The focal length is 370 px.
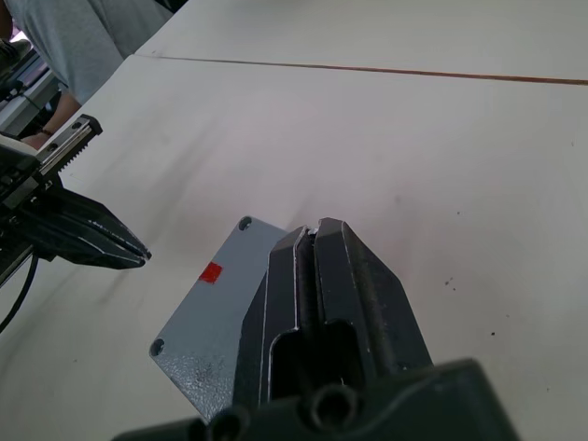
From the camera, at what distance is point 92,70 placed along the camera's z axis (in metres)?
0.857

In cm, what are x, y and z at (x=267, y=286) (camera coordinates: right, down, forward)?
(-0.5, 1.4, 7.5)

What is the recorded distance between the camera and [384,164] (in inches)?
8.71

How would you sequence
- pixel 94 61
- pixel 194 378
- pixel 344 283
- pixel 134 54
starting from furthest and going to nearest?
pixel 94 61 → pixel 134 54 → pixel 194 378 → pixel 344 283

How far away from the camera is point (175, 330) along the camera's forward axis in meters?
0.137

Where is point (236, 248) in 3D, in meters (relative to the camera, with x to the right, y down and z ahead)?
(-0.024, 0.012, 0.156)

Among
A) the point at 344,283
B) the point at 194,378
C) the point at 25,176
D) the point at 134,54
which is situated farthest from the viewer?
the point at 134,54

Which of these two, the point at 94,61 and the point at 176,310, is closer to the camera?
the point at 176,310

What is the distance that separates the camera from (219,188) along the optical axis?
25.1 centimetres

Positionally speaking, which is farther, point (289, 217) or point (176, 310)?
point (289, 217)

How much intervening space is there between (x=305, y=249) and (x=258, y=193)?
15.8 centimetres

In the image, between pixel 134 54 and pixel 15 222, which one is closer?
pixel 15 222

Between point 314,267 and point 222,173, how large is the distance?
0.197 metres

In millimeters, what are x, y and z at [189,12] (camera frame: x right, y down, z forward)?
(-150, -298, 513)

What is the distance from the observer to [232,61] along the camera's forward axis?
372 millimetres

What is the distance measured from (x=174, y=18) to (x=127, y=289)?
1.494ft

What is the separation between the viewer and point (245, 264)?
0.484 feet

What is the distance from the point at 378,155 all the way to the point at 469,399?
196 mm

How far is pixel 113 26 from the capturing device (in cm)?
85.1

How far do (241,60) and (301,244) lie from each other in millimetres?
335

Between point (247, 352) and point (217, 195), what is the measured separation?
19.1 centimetres

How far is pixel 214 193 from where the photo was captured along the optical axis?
9.81 inches

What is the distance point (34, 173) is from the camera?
18.6cm
